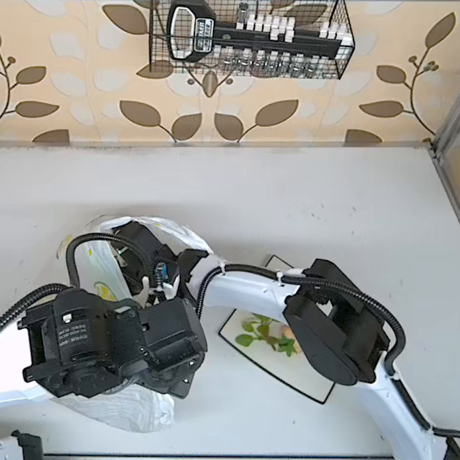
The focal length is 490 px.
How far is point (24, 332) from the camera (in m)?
0.423
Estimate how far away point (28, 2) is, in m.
0.982
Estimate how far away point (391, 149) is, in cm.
121.6
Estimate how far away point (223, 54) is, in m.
0.894
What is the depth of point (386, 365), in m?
0.581
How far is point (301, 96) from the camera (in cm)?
115.9
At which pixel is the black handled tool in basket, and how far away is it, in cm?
(194, 32), 85.9 cm
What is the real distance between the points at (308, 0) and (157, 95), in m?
0.396
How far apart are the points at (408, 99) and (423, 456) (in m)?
0.814
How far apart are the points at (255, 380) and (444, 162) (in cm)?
79.3
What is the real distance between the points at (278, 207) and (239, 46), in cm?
39.3
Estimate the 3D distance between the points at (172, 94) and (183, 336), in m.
0.786
